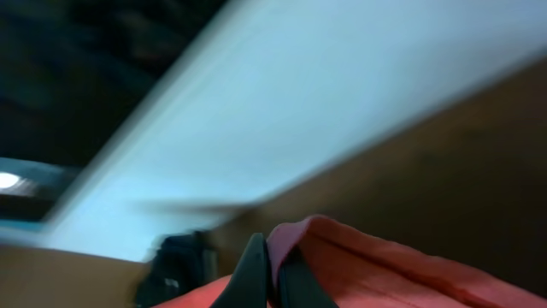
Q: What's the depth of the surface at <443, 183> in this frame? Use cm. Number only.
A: 46
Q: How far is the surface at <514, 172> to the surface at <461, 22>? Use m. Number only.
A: 0.23
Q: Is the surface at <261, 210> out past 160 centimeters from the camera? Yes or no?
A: No.
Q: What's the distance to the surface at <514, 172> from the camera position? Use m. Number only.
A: 0.40
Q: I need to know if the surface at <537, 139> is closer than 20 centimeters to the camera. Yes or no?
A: No.
